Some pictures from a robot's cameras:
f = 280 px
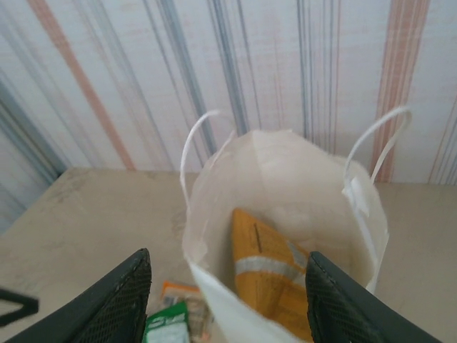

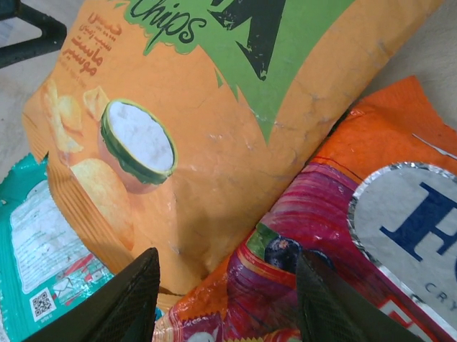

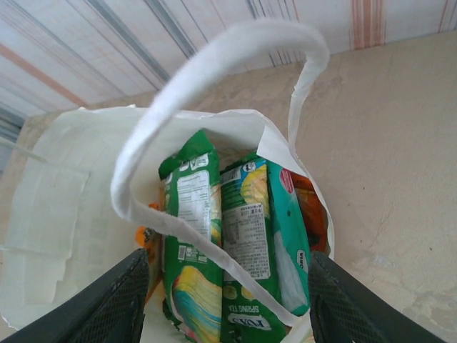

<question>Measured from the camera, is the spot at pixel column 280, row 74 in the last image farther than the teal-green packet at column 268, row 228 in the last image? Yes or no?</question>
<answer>yes</answer>
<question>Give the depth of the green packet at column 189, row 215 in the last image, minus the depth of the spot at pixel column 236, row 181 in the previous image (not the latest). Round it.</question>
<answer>15 centimeters</answer>
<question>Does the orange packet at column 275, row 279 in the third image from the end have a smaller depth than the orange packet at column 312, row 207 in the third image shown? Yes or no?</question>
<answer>no</answer>
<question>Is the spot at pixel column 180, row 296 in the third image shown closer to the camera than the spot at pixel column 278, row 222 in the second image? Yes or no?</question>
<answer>no</answer>
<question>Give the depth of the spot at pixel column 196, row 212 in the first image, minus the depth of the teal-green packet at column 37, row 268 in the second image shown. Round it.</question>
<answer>14 centimeters</answer>
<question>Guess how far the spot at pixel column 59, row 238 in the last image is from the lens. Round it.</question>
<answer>23 centimeters</answer>
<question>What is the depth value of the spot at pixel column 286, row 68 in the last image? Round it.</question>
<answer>46 centimeters</answer>
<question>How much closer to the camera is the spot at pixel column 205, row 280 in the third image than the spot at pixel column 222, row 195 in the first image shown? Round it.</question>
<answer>15 centimeters</answer>
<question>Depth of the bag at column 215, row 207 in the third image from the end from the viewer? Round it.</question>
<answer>35 centimeters</answer>
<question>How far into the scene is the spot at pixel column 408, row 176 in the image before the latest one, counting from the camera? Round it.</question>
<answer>8 centimeters</answer>
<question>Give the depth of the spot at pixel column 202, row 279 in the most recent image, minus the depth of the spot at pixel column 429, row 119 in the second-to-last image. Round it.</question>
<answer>12 centimeters</answer>
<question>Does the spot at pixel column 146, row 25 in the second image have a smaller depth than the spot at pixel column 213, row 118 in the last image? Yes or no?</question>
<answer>yes</answer>
